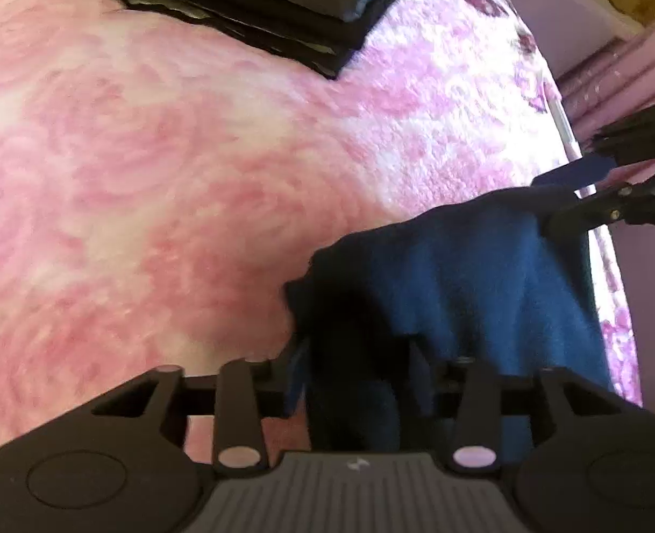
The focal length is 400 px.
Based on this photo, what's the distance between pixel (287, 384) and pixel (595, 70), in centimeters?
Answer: 96.7
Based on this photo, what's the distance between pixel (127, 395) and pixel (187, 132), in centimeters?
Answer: 19.6
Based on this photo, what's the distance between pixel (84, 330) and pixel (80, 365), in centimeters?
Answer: 2.0
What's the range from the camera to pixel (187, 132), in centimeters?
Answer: 23.4
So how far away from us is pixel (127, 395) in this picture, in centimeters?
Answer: 8.1
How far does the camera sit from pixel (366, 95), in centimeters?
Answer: 27.8
